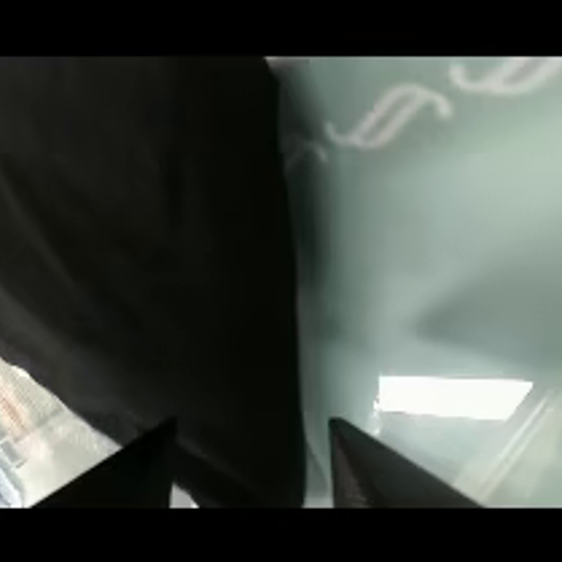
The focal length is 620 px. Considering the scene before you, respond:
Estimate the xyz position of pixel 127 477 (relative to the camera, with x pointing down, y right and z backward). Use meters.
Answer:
(0.046, -0.036, -0.142)

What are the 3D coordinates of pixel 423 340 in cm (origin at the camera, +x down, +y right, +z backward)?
(1.6, 3.8, -16.8)

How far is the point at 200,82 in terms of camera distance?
0.168 m

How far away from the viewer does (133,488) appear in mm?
139

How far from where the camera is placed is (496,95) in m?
0.124

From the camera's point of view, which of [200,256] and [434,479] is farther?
[200,256]

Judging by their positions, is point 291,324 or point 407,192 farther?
point 291,324

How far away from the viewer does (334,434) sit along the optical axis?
183 mm

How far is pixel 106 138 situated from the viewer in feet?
0.672

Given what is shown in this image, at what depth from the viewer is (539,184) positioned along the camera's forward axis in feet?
0.416

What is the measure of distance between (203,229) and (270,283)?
0.089 feet

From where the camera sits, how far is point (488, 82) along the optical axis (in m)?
0.124

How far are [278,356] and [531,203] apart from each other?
104 millimetres

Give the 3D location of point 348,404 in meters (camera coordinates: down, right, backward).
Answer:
(0.041, 0.022, -0.204)

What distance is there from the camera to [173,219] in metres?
0.198

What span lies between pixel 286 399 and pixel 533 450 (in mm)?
86

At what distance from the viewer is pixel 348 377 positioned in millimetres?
198

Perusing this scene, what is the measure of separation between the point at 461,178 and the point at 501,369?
50 mm

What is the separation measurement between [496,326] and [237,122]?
85 mm

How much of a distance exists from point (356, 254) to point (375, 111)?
0.132 feet

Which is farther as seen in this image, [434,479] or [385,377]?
[385,377]
